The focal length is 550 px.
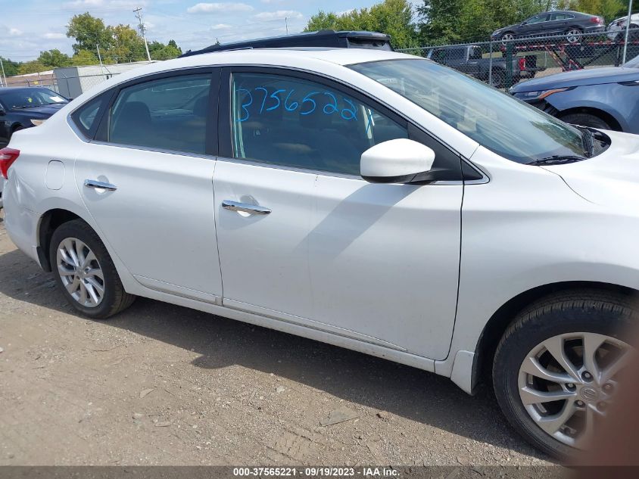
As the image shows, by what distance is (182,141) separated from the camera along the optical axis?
335 cm

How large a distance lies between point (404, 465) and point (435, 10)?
3936 centimetres

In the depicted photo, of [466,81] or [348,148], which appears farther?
[466,81]

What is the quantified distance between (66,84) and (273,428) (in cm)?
3189

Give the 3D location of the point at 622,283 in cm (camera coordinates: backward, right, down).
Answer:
(-211, 116, 17)

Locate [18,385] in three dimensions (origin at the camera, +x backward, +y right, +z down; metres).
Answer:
(-3.32, -1.80, 0.88)

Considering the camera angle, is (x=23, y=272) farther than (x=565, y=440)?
Yes

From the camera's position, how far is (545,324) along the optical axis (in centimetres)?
231

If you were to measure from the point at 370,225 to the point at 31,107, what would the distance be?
12818 mm

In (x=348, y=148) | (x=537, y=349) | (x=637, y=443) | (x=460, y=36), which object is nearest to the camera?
(x=637, y=443)

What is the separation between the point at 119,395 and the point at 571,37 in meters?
12.2

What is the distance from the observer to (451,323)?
2535mm

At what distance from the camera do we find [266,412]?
2.94m

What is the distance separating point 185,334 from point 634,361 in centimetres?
318

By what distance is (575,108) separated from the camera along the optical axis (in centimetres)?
660

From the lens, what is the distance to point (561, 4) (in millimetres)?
47985

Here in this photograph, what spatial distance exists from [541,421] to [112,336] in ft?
9.20

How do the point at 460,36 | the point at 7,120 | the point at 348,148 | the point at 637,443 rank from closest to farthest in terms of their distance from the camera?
the point at 637,443 → the point at 348,148 → the point at 7,120 → the point at 460,36

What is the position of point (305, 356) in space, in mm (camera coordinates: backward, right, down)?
(-3473, -88, 732)

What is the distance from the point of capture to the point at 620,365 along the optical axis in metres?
2.19

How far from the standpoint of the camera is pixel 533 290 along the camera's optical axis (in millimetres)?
2357

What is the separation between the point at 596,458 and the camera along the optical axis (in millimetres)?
1065

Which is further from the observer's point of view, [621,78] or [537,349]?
[621,78]
